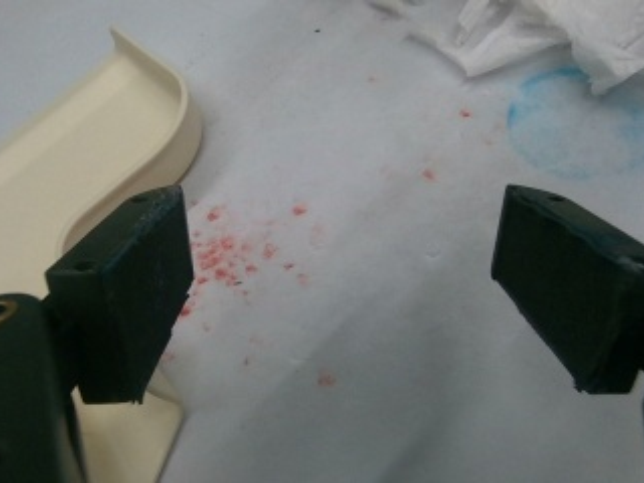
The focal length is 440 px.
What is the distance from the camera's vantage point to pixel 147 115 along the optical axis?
0.19m

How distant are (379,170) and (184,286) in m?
0.08

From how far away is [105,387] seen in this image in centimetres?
7.7

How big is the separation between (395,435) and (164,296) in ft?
0.22

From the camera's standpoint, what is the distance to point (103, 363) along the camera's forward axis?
0.07 m

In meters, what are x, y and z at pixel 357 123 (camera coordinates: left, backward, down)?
(-0.013, -0.166, -0.045)

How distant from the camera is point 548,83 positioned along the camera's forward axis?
156 millimetres

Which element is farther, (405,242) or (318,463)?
(405,242)

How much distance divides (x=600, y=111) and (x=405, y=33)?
8.3 centimetres

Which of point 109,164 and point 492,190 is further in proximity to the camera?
point 109,164

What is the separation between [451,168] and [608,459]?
91 millimetres

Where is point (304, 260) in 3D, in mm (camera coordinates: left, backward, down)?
(6, -142, 6)

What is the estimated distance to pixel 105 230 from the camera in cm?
8.4

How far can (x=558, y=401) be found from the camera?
107mm

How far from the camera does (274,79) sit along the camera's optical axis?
0.19 metres

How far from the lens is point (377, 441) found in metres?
0.11

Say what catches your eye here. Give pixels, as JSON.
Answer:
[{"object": "faint blue ring", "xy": [584, 125]}]
